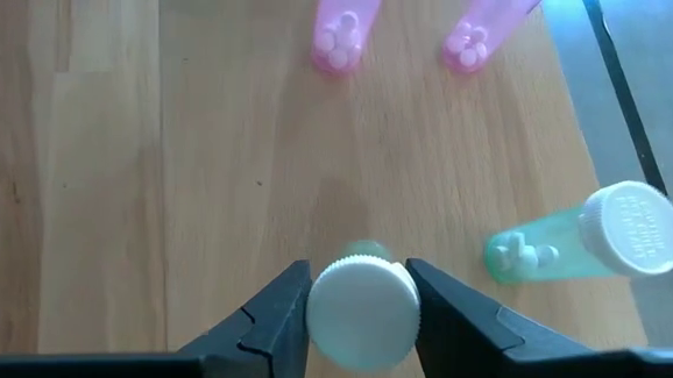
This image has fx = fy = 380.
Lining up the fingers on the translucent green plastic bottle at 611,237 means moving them 6.6 centimetres right and 1.3 centimetres up.
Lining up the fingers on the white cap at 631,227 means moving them 7.2 centimetres right and 1.5 centimetres up.
